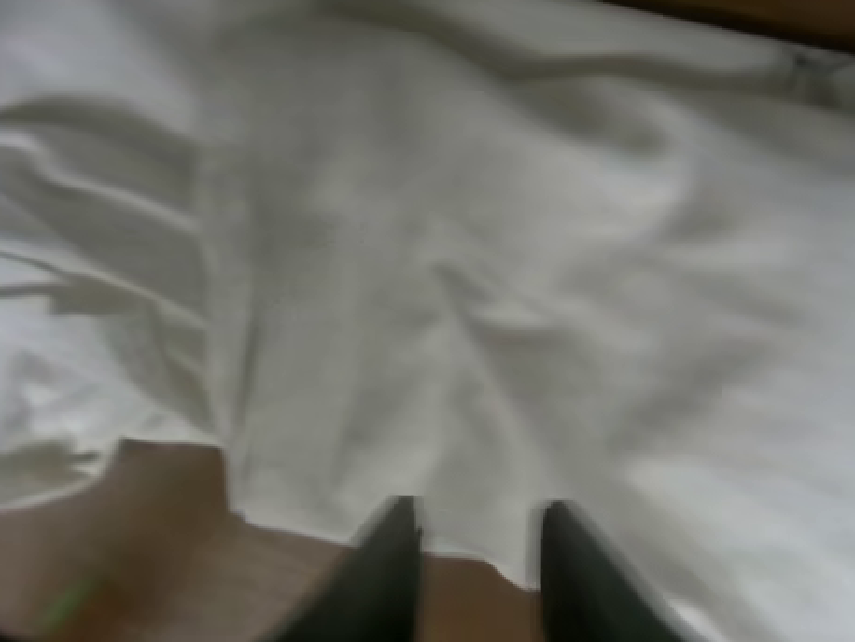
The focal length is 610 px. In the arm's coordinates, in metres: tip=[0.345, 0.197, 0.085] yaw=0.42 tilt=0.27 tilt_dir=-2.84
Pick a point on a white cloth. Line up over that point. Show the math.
White cloth: pixel (646, 292)
Spot straight below the gripper: (548, 349)
Gap right in the image ≈ 0.022 m
Gap up in the image ≈ 0.018 m
Image right, in the arm's axes = (cos(yaw), sin(yaw)) = (cos(0.42), sin(0.42)) = (0.913, 0.408)
Image up, in the arm's axes = (-sin(yaw), cos(yaw)) = (-0.408, 0.913)
Move = gap right * image right + gap up * image up = 0.022 * (0.913, 0.408) + 0.018 * (-0.408, 0.913) = (0.013, 0.025) m
Goal = tip + move = (0.345, 0.197) + (0.013, 0.025) = (0.358, 0.222) m
Distance to move = sqrt(0.013^2 + 0.025^2) = 0.028 m
Lined up already (within 0.02 m)? 0.028 >= 0.02, so no
